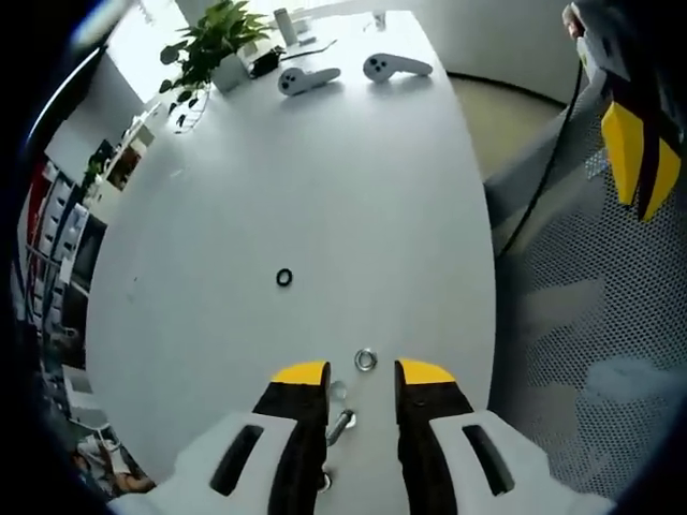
depth of the white table at (354, 193) Answer: Around 24.7 cm.
Figure out the depth difference between point (279, 102) and the closer point (414, 292) Answer: Around 17.4 cm.
what is distance between the white table at (354, 193) and point (414, 292) Answer: Around 12.7 cm.
How far does point (428, 349) lie from the point of view of this shot? Answer: Around 18.1 cm.
How far into the scene is point (458, 203), counting from the camera? Answer: Around 22.1 cm.
How far away from the viewer does point (394, 451) sit? Answer: Around 15.1 cm.
point (290, 329) further than 10 cm from cam Answer: Yes.
